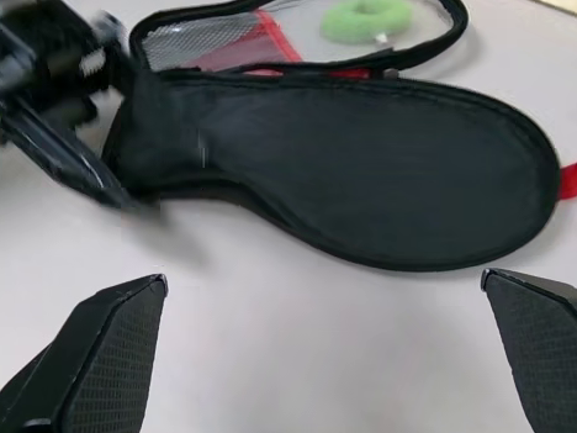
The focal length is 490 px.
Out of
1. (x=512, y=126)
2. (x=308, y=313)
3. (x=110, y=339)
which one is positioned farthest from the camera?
(x=512, y=126)

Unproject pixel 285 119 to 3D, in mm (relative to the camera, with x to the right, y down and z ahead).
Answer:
(-2, -63, 319)

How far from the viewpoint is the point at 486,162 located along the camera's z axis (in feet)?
0.96

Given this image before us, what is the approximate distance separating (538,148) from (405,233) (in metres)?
0.11

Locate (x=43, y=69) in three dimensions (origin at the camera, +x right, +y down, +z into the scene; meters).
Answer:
(-0.119, -0.071, 0.235)

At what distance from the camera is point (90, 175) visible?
0.23 meters

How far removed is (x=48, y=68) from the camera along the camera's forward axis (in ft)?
0.78

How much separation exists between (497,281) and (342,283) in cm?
14.0

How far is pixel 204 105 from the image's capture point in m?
0.33

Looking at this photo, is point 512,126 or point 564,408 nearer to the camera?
point 564,408

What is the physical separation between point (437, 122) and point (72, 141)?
218 millimetres

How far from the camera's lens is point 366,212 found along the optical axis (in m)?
0.26

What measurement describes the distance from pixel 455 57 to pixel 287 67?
5.47 inches

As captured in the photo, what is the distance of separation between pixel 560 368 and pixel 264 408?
0.458 ft

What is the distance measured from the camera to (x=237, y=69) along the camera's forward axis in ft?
1.17

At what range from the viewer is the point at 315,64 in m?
0.35

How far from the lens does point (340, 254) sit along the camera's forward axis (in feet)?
0.80

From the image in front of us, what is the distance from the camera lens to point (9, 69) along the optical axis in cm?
23.0

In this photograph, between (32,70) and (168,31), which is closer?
(32,70)

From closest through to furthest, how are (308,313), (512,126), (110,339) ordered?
(110,339), (308,313), (512,126)

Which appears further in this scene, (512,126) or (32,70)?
(512,126)

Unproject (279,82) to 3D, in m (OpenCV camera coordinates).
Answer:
(-0.006, -0.093, 0.344)
